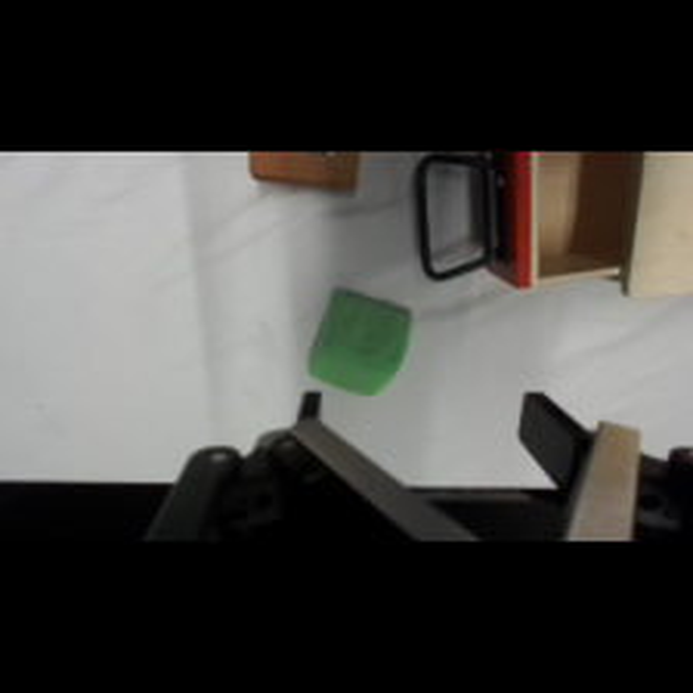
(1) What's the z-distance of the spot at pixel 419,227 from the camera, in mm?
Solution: Its depth is about 324 mm.
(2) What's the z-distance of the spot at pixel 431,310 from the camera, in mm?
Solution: Its depth is about 385 mm.
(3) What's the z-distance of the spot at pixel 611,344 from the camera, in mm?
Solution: Its depth is about 398 mm.
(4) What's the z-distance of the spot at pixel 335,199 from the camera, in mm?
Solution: Its depth is about 350 mm.
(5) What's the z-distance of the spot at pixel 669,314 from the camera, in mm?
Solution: Its depth is about 388 mm.
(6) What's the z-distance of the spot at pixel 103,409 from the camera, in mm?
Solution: Its depth is about 417 mm.
